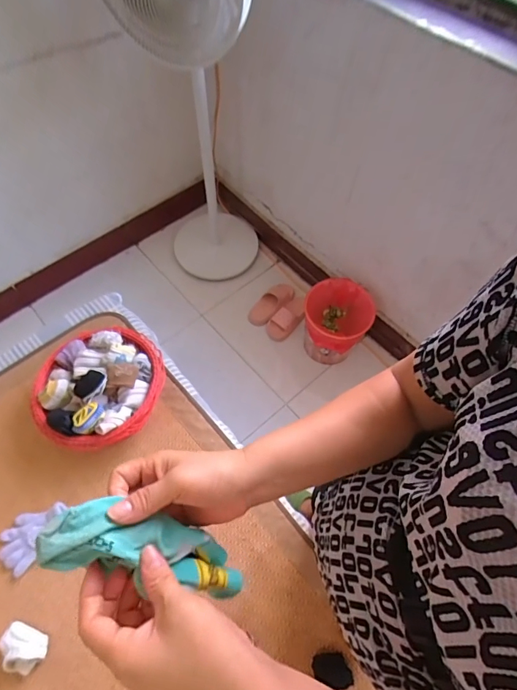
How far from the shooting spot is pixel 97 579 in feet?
1.00

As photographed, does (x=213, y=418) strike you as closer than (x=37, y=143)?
Yes

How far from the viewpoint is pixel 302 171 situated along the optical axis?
62.59 inches

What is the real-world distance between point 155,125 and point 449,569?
1512mm

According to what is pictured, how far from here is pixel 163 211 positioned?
1788 mm

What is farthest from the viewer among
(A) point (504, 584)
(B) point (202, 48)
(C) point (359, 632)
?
(B) point (202, 48)

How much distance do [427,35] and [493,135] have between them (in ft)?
0.84

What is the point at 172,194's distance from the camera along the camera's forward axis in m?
1.73

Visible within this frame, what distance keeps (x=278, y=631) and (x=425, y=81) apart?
1268 mm

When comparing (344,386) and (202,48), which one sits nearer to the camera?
(202,48)

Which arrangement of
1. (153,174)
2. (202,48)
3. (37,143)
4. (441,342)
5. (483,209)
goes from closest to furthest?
1. (441,342)
2. (483,209)
3. (202,48)
4. (37,143)
5. (153,174)

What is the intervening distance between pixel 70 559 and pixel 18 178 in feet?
4.53

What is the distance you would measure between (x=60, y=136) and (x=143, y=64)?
0.44 metres

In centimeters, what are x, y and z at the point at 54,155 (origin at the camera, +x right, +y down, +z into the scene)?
(-69.5, -64.5, 135.1)

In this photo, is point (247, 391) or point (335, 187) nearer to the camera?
point (247, 391)

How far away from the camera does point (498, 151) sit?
0.83m

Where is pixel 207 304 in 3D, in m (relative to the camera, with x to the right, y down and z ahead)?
(-0.205, -0.165, 1.602)

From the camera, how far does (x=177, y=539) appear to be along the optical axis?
33.2 cm

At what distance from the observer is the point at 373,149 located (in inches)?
54.04

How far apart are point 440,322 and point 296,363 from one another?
0.52 meters

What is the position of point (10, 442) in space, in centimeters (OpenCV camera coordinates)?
(-55.9, 22.0, 89.1)

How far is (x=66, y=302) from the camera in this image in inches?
62.75

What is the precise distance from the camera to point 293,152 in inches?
58.36
